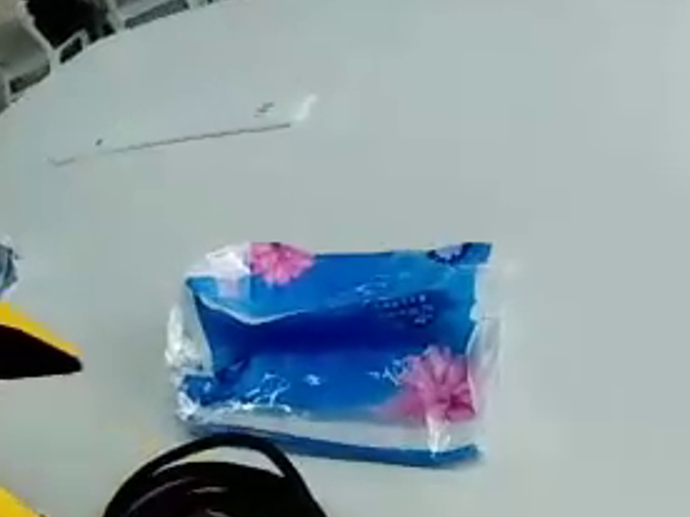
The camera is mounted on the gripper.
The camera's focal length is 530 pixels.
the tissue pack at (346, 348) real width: 14 centimeters
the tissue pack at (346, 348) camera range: 21 centimeters
